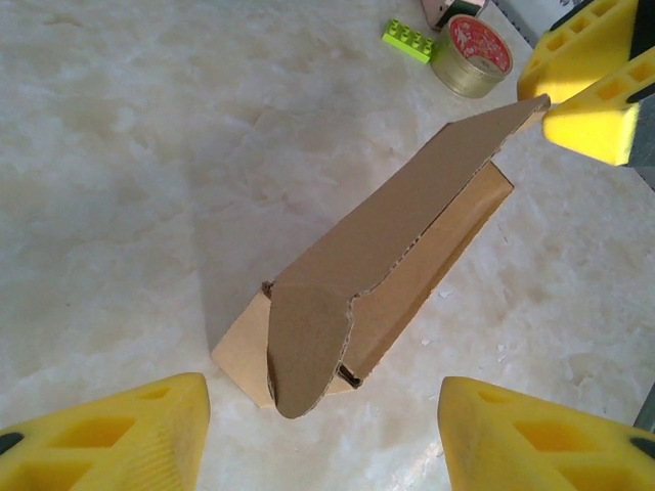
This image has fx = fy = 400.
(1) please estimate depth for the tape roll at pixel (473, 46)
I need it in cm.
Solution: 48 cm, roughly.
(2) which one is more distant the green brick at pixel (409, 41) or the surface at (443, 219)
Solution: The more distant is the green brick at pixel (409, 41).
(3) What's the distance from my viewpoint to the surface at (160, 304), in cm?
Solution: Roughly 28 cm.
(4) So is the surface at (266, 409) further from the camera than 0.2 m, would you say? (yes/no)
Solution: Yes
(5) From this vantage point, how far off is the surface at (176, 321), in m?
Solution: The camera is 0.28 m from the surface at (176, 321).
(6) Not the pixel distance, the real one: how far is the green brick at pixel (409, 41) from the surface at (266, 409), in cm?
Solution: I'd say 44 cm.
